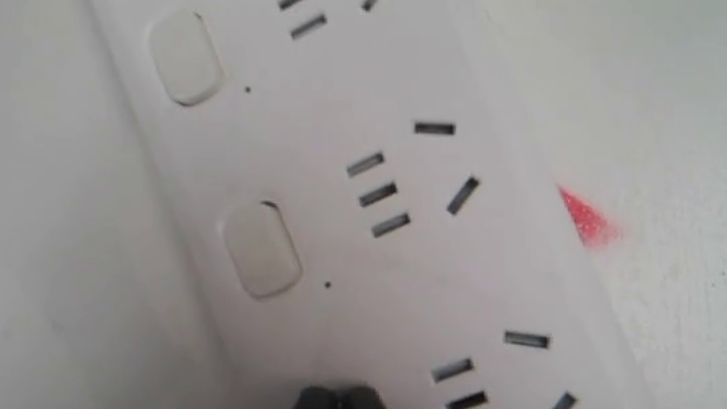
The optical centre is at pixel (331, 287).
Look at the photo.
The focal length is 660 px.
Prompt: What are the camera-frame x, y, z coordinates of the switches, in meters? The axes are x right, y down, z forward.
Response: [-0.014, -0.008, 0.137]

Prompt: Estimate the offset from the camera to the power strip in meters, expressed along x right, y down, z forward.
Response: [0.022, -0.002, 0.130]

